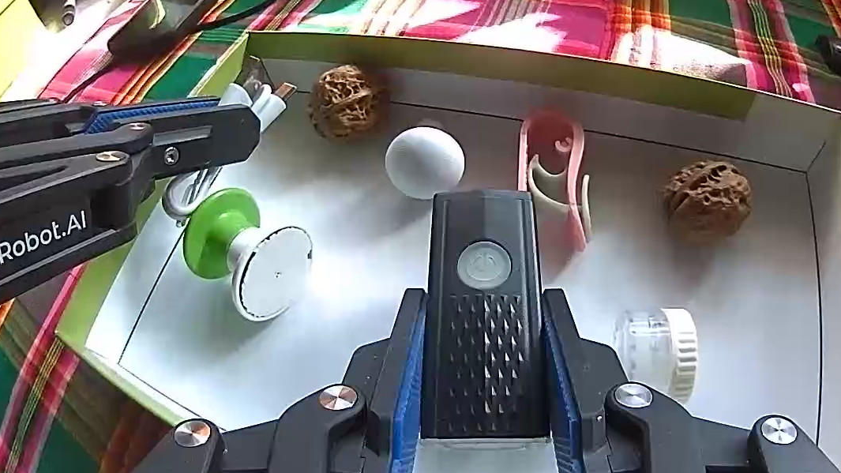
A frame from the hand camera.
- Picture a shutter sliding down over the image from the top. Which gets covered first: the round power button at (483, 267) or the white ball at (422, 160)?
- The white ball.
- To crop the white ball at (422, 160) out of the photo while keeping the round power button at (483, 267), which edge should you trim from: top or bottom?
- Top.
